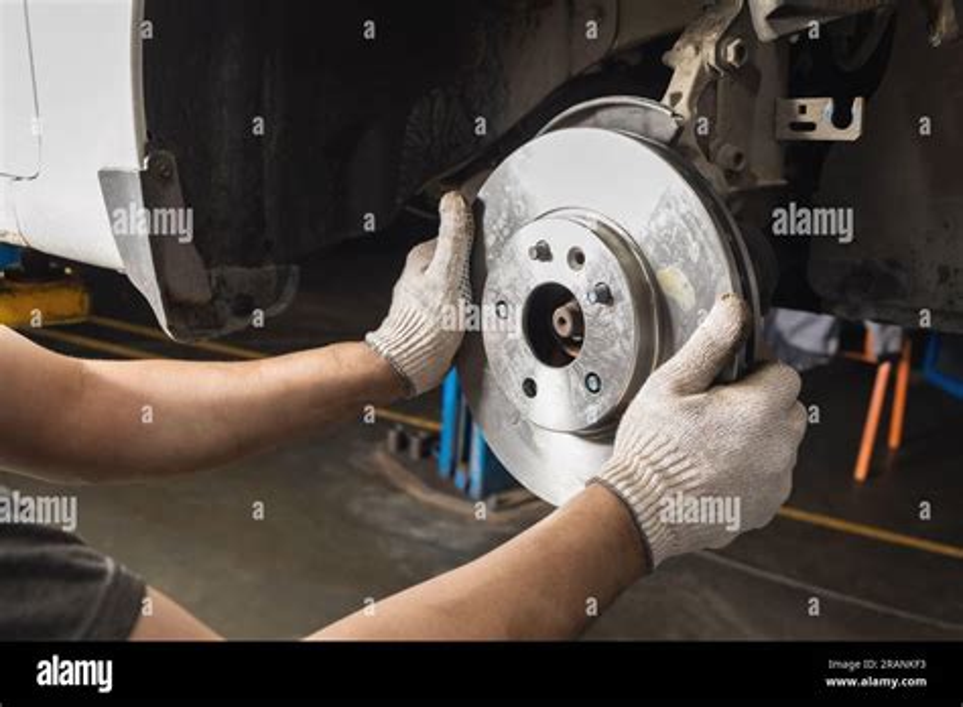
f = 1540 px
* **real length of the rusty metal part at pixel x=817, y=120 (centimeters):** 6.3
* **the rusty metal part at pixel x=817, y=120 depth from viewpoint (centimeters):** 113.2
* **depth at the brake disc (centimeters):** 111.3
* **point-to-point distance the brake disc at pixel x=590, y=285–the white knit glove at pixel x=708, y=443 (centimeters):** 14.3
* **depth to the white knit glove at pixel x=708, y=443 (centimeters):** 107.2
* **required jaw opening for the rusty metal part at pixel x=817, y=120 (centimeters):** 3.2
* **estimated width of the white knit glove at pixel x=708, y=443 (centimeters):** 12.3
